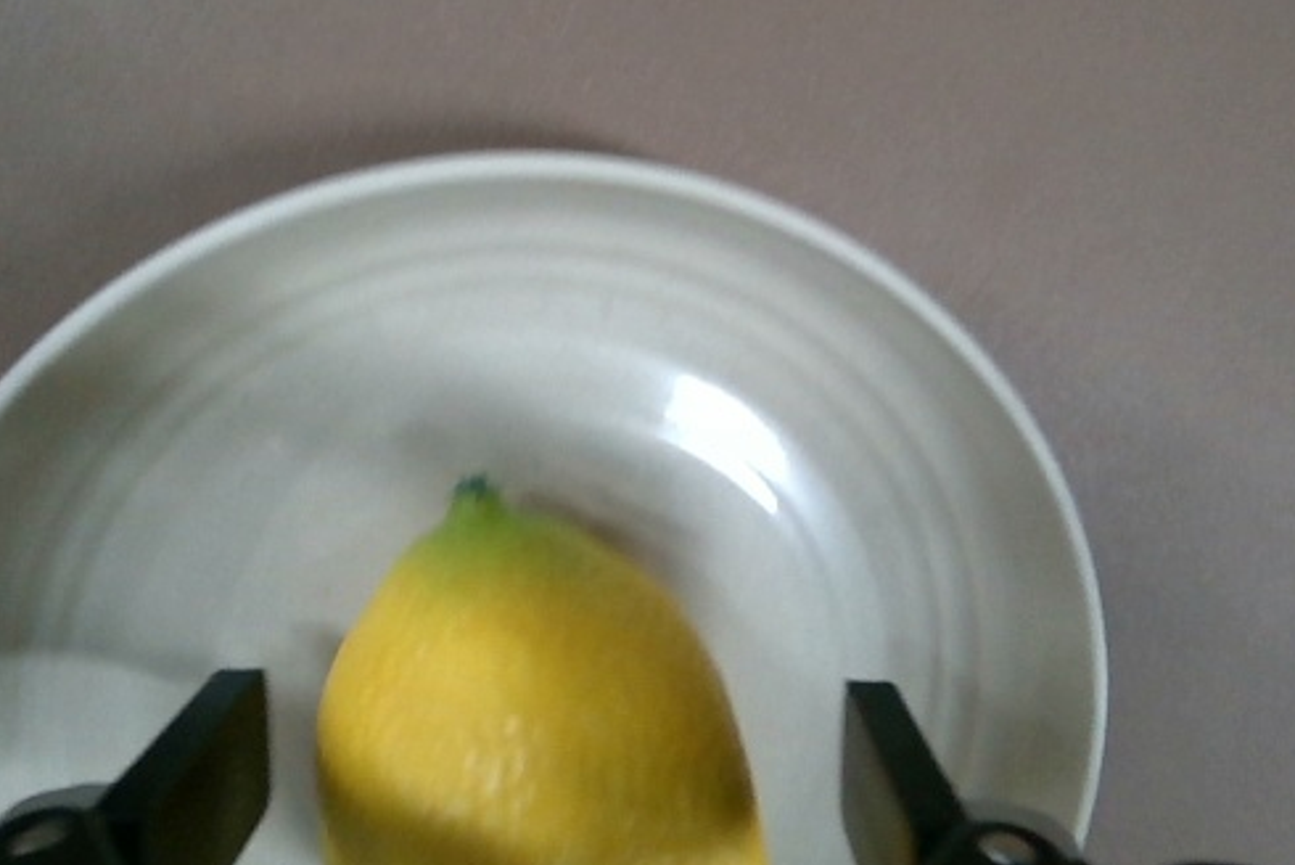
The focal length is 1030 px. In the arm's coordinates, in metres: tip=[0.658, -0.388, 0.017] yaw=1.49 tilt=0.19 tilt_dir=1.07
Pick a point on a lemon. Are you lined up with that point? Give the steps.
Lemon: pixel (543, 755)
Spot straight below the gripper: (557, 732)
Error right in the picture ~ -0.006 m
Error up in the picture ~ 0.021 m, ignoring height (the point only appears below the landing spot because of the viewpoint)
Picture right, in the arm's axes = (cos(yaw), sin(yaw)) = (cos(1.49), sin(1.49)) = (0.081, 0.997)
Picture up, in the arm's axes = (-sin(yaw), cos(yaw)) = (-0.997, 0.081)
Move = error right * picture right + error up * picture up = -0.006 * (0.081, 0.997) + 0.021 * (-0.997, 0.081) = (-0.021, -0.004) m
Target = tip + move = (0.658, -0.388) + (-0.021, -0.004) = (0.637, -0.392) m
Length of the move = sqrt((-0.021)**2 + (-0.004)**2) = 0.021 m
Lined up (within 0.02 m)? 0.021 >= 0.02, so no
